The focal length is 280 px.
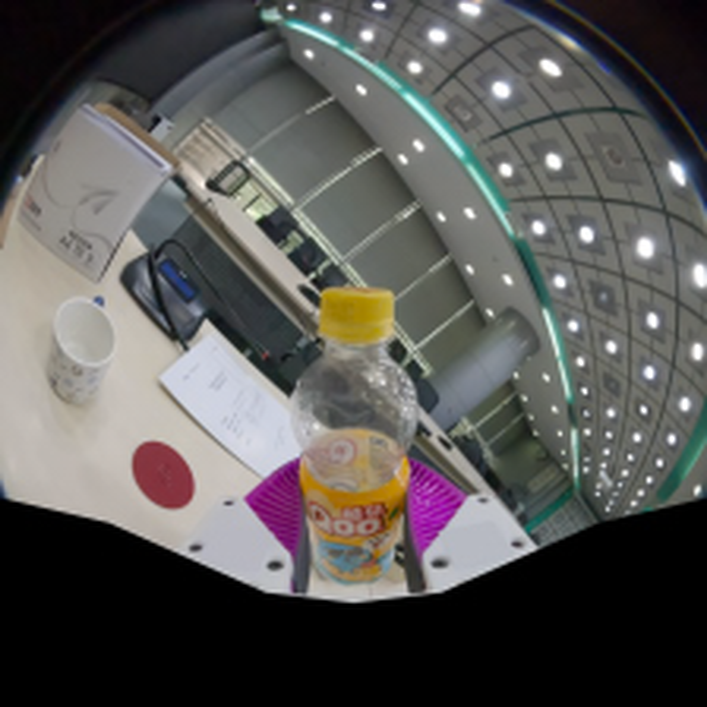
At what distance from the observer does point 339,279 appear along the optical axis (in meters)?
4.971

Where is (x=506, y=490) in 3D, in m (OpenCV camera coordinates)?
(4.532, 4.099, 6.485)

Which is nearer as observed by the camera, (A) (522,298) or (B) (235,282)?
(B) (235,282)

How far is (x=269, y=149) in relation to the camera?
3644 mm

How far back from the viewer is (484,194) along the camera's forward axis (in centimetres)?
270.5

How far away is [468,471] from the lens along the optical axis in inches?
109.33

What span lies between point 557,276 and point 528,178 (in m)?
1.322

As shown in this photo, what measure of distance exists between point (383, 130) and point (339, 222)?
1.949m

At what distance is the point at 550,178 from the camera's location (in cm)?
150.2

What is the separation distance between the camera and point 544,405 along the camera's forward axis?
5.755 meters

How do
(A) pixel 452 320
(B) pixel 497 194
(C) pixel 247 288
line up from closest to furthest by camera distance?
(C) pixel 247 288 → (B) pixel 497 194 → (A) pixel 452 320

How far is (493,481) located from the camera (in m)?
7.276

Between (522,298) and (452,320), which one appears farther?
(452,320)

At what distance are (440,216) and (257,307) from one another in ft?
13.391

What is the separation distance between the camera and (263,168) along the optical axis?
3.815m

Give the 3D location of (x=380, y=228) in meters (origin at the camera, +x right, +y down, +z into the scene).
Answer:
(0.511, -2.391, 4.946)

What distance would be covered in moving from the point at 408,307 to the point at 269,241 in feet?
14.147

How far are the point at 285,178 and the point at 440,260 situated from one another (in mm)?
3599

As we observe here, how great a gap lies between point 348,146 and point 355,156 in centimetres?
22.7

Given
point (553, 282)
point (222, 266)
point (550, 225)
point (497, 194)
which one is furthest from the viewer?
point (553, 282)

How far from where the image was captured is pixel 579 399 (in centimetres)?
378.5

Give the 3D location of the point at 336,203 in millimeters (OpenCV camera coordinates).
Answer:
(-322, -2714, 4504)

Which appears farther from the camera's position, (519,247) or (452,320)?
(452,320)
